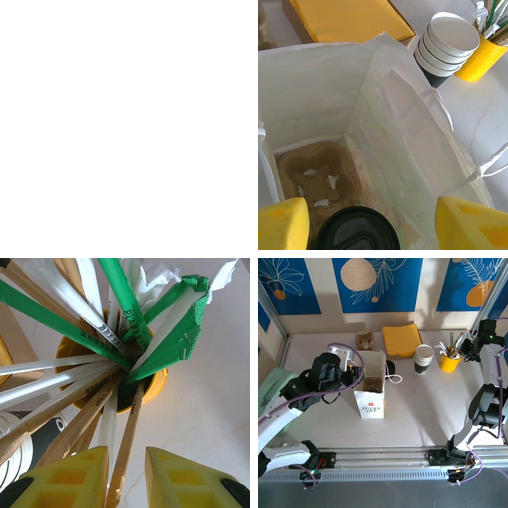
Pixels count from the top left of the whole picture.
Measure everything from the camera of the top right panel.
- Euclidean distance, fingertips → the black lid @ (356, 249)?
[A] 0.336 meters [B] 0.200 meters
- [B] 0.200 meters
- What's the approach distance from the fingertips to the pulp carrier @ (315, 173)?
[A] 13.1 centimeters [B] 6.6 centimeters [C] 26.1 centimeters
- [C] 26.1 centimeters
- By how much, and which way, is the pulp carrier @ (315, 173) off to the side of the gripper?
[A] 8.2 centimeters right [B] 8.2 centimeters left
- [B] 8.2 centimeters left
